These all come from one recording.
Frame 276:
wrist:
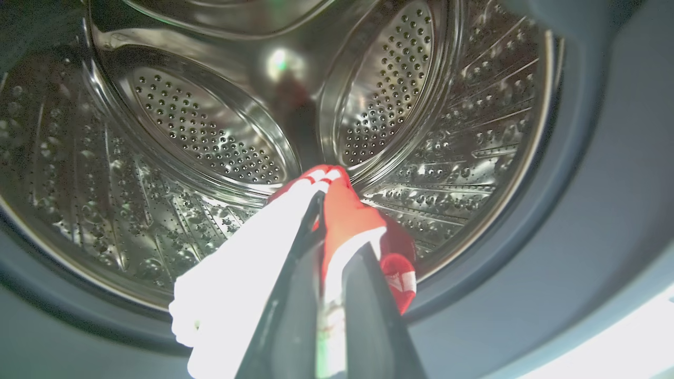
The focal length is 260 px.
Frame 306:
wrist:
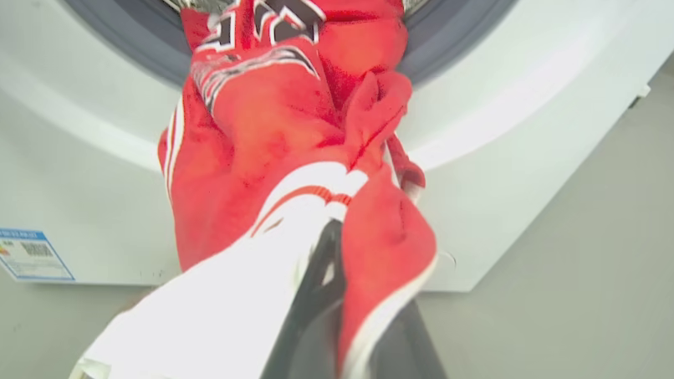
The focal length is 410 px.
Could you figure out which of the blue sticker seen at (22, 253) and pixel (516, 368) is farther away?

pixel (516, 368)

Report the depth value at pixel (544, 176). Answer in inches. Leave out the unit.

16.4

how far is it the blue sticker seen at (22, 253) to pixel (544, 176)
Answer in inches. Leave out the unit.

23.0

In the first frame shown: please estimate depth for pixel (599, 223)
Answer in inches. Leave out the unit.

4.9

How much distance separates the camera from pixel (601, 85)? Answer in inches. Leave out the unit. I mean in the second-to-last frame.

4.2

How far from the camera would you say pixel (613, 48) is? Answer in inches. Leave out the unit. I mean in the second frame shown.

12.0

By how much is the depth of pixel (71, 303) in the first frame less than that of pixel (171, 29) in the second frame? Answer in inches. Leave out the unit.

7.9

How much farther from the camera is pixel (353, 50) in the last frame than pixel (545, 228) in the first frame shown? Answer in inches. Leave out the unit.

4.6

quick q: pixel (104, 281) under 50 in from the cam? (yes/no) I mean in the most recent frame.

yes

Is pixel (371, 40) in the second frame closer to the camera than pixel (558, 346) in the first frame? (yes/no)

no

